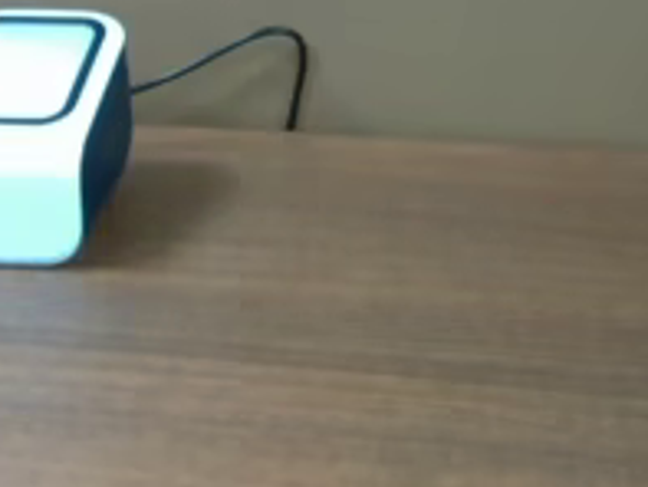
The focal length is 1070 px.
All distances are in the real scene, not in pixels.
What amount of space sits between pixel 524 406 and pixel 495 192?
0.179 m

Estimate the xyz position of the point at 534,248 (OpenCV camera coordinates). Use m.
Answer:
(0.103, 0.002, 0.512)

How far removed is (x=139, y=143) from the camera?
63.2 centimetres

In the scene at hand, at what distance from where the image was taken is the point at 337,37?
0.613m

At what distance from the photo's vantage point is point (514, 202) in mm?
554

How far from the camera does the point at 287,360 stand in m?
0.440

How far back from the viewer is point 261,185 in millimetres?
579

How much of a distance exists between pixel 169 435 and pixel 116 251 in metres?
0.145

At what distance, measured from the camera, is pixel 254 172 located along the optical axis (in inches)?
23.29

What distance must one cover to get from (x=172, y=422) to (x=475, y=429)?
0.112 metres

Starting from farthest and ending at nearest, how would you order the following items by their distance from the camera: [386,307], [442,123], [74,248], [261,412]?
[442,123]
[74,248]
[386,307]
[261,412]

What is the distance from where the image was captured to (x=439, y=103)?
623 millimetres

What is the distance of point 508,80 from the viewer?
1.995 ft

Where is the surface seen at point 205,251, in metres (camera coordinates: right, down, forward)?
(-0.055, 0.003, 0.521)

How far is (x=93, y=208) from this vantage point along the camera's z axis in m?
0.524

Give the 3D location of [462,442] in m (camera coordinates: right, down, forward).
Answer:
(0.051, 0.072, 0.392)

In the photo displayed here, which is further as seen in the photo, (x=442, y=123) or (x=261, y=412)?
(x=442, y=123)

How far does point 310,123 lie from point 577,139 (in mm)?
159

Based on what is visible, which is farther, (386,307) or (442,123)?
(442,123)

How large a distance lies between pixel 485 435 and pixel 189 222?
21.3 centimetres

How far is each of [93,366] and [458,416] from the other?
0.483ft

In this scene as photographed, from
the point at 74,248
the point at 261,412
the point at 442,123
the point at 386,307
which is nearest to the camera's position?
the point at 261,412
